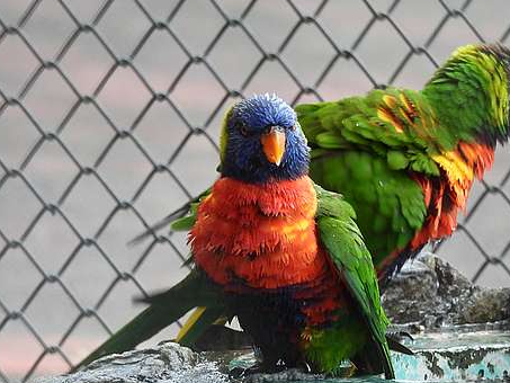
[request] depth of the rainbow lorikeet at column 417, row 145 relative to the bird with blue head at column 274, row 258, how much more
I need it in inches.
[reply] It's 7 inches deeper.
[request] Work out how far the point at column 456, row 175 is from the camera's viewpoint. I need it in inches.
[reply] The camera is 43 inches from the point at column 456, row 175.
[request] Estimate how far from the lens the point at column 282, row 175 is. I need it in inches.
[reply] I'd say 35 inches.
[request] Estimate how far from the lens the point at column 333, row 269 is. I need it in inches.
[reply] Approximately 36 inches.
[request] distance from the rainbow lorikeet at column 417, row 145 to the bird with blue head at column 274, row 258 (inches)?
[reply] It comes to 8 inches.
